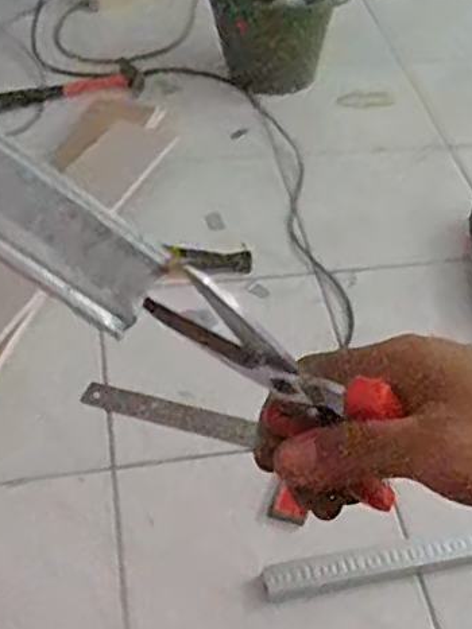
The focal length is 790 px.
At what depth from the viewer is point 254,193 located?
131.6 cm

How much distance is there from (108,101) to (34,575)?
3.050ft

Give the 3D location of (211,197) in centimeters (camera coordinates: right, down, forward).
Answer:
(-3.5, -18.0, 133.7)

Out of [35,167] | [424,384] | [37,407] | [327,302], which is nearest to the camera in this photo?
[424,384]

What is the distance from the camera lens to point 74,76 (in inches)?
58.46

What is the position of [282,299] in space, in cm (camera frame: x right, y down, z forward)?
(6.7, -1.8, 113.3)

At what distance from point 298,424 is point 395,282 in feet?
2.818

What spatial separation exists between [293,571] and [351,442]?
0.491m

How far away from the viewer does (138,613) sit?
2.376 feet

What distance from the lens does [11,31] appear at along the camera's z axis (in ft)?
6.172

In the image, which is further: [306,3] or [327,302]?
[306,3]

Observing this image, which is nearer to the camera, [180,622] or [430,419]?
[430,419]

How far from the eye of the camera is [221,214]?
1.308 metres

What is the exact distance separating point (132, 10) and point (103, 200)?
0.547 m

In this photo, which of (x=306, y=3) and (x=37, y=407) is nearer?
(x=37, y=407)

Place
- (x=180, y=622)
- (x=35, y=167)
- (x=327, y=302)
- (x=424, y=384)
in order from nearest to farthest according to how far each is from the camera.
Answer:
1. (x=424, y=384)
2. (x=180, y=622)
3. (x=327, y=302)
4. (x=35, y=167)

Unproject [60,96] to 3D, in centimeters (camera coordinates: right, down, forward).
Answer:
(-28.9, -35.8, 149.0)

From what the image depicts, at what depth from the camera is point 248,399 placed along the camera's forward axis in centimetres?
104.3

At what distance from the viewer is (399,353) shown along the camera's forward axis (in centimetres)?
31.5

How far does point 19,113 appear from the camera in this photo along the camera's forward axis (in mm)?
1490

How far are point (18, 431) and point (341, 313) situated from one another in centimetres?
46.9

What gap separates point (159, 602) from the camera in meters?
0.732

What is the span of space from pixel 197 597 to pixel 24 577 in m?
0.177
